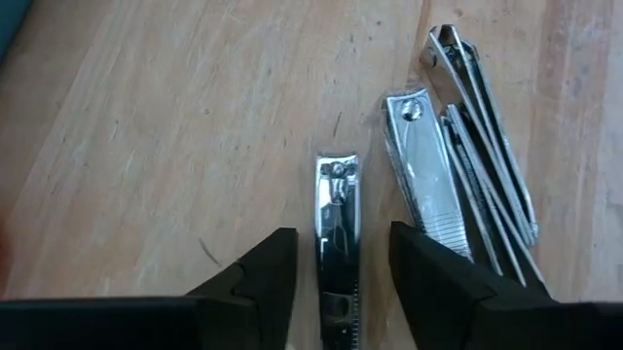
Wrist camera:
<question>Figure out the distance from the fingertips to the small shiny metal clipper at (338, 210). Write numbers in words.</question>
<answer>Fifteen millimetres</answer>
